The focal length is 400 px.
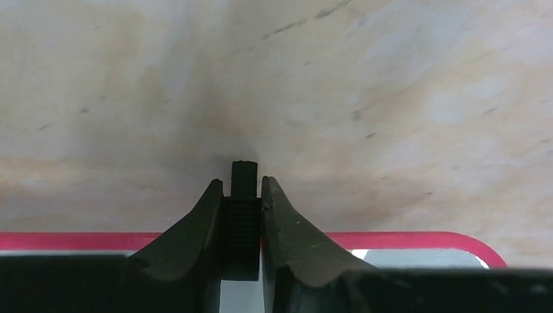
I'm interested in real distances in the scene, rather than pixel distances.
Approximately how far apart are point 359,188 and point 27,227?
0.504ft

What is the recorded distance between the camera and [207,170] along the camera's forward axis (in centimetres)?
15.6

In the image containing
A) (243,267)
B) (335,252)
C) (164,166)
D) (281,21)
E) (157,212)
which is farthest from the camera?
(157,212)

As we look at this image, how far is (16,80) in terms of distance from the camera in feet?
0.374

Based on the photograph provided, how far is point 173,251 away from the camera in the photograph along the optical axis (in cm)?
8.3

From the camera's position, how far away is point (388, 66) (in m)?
0.124

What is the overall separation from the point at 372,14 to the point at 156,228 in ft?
0.447

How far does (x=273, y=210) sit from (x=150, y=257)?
0.146ft

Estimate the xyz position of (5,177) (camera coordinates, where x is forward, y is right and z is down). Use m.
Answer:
(0.149, -0.108, 0.008)

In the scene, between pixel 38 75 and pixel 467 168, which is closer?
pixel 38 75

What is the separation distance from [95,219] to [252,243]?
8.9 cm

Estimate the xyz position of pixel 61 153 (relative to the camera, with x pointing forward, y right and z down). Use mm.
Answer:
(141, -80, -1)

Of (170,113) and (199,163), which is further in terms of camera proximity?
(199,163)

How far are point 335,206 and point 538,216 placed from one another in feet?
0.343

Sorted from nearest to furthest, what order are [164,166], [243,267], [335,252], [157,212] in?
[335,252]
[243,267]
[164,166]
[157,212]

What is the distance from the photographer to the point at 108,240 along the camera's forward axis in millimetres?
156

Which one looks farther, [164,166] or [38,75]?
[164,166]

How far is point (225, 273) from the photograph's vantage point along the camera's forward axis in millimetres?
131

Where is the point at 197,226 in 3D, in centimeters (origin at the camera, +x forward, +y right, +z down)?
(9.9, -2.0, 1.8)

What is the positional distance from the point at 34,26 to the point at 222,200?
7.6cm

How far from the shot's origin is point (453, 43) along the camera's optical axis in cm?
12.0

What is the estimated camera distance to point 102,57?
0.364 feet

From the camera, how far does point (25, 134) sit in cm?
13.2
